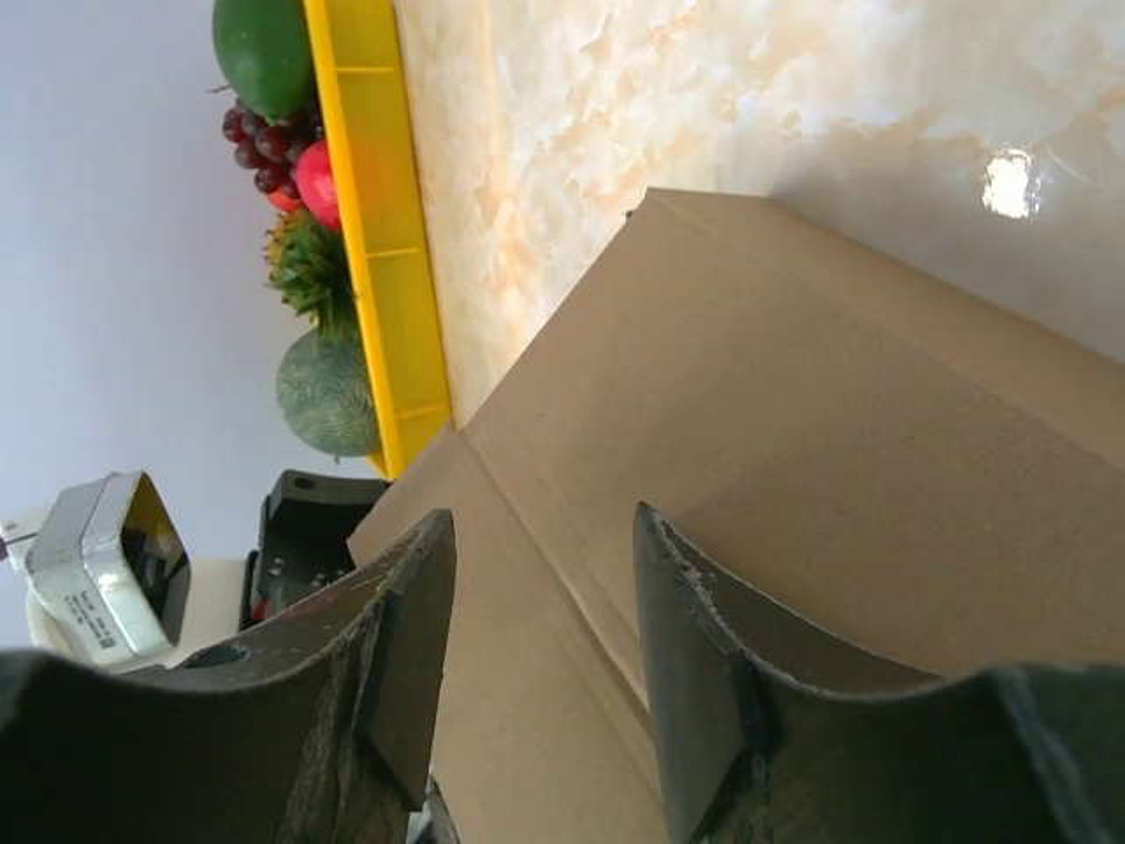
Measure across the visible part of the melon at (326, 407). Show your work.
Real size ≈ 10.3 cm
Endpoints: (310, 332), (337, 455)
Size in the image = √((337 - 310)² + (455 - 332)²) = 126 px
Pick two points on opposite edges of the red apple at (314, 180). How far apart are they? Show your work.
Real size ≈ 5.2 cm
Endpoints: (308, 148), (322, 222)
Size in the image = √((322 - 308)² + (222 - 148)²) = 75 px
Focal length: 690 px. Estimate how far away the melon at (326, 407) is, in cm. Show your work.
Distance = focal length · real size / size in the image = 690 · 10.3 / 126 = 56.4 cm
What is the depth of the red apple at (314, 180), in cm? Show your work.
Distance = focal length · real size / size in the image = 690 · 5.2 / 75 = 47.8 cm
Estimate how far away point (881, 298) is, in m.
0.152
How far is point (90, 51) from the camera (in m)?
0.601
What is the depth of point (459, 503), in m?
0.196
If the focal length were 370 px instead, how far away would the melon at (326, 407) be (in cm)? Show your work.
Distance = focal length · real size / size in the image = 370 · 10.3 / 126 = 30.2 cm
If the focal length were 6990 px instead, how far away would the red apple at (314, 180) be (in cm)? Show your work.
Distance = focal length · real size / size in the image = 6990 · 5.2 / 75 = 484.6 cm
